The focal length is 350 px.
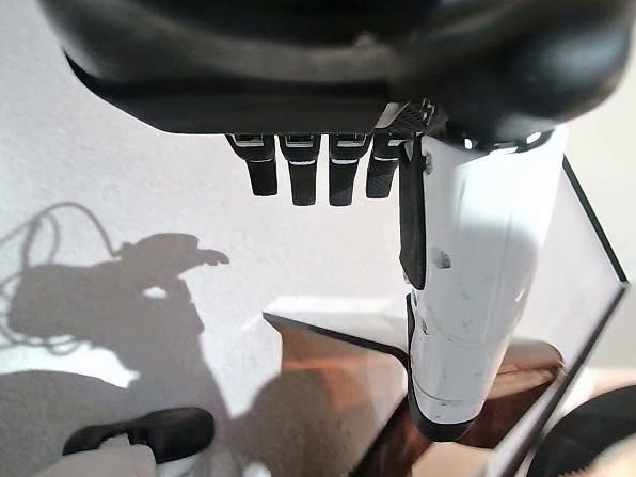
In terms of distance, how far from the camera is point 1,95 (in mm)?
456

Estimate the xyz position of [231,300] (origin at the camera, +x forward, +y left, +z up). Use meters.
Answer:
(0.565, 0.140, -0.100)

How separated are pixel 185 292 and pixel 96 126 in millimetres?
275

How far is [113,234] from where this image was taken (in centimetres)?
49.3

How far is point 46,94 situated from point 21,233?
0.647 ft

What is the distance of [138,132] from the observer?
527mm

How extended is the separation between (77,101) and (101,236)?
0.199 metres

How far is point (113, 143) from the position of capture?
20.04 inches

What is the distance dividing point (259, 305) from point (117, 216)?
0.835 ft

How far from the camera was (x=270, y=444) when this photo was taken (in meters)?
0.569

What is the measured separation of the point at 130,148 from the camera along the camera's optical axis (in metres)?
0.519

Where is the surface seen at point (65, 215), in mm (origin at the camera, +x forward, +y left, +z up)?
(469, 338, 32)

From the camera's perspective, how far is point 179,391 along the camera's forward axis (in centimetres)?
51.1

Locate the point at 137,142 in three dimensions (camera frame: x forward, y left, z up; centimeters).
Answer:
(52.4, 27.4, 14.6)

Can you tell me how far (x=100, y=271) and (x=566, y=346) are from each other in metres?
1.289

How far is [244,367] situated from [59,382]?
0.241 meters

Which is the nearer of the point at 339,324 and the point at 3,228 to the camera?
the point at 3,228

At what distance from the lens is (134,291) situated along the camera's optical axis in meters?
0.497

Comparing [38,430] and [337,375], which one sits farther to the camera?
[337,375]

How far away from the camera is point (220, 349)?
1.795 feet
